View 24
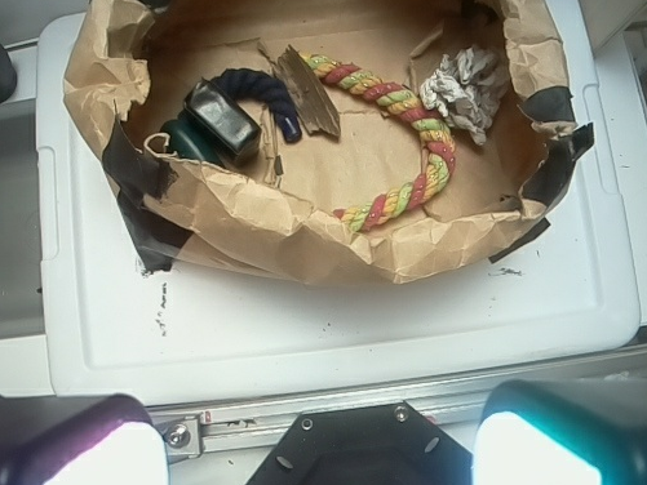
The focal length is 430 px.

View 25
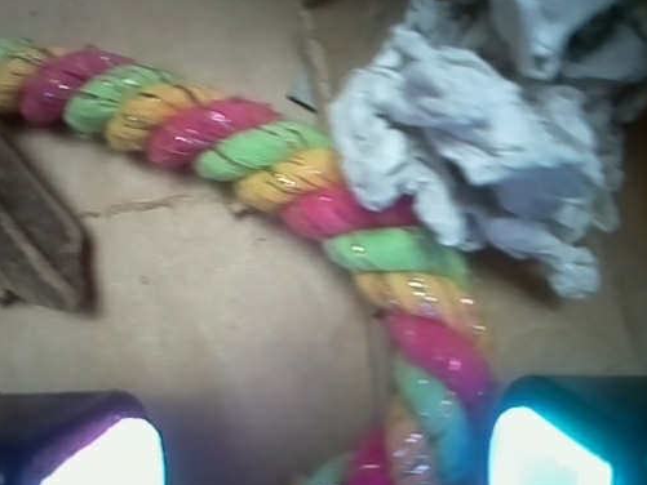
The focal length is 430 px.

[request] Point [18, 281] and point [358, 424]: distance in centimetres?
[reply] 7.6
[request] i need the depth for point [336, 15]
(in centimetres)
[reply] 9.2
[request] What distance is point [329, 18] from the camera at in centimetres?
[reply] 9.2
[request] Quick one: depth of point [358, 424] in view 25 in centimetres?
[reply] 8.7
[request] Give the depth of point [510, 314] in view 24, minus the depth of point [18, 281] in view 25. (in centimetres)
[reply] 21.1
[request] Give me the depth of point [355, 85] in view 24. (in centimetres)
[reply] 30.2
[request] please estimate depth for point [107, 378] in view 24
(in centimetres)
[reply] 28.3
